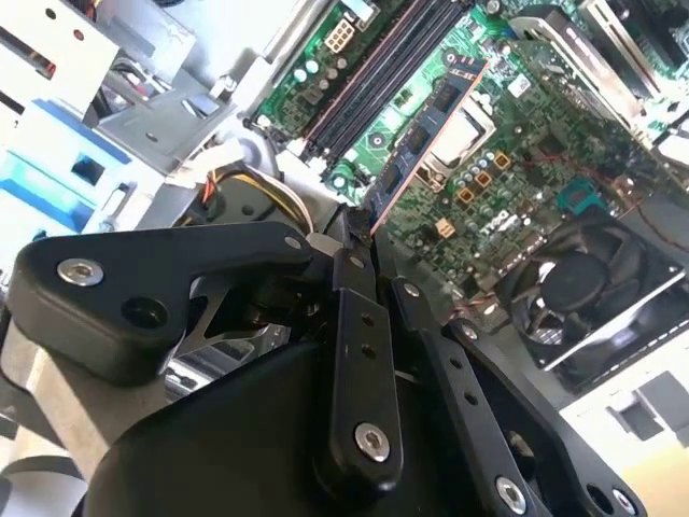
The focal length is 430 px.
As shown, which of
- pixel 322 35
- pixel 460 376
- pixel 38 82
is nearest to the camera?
pixel 460 376

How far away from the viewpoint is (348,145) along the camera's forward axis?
0.316 m

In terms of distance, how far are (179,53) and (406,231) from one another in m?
0.210

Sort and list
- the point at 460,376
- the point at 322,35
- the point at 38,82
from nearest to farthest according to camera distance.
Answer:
1. the point at 460,376
2. the point at 38,82
3. the point at 322,35

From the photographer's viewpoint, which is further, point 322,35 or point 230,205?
point 230,205

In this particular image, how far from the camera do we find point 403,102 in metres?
0.308

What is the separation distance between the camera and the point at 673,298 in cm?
22.9

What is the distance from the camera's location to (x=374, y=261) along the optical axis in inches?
5.41

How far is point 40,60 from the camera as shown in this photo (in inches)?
6.38

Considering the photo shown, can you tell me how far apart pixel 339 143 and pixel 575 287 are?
0.188 meters

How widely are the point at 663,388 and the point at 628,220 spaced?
0.164 meters

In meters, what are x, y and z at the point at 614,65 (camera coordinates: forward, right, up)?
(0.293, 0.189, 0.134)

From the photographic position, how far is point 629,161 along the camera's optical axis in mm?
299

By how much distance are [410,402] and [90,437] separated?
0.055 metres

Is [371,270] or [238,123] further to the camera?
[238,123]

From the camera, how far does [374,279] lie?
122mm

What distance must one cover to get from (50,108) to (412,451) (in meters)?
0.178

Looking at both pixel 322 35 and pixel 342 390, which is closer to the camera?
pixel 342 390

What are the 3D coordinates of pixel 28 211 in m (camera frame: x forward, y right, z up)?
(0.178, -0.133, 0.020)

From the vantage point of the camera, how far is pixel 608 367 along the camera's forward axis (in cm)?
23.8

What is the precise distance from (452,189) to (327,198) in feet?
0.332

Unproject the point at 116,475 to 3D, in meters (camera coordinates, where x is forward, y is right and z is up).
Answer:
(0.050, -0.027, -0.026)

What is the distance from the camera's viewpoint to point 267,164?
0.338m
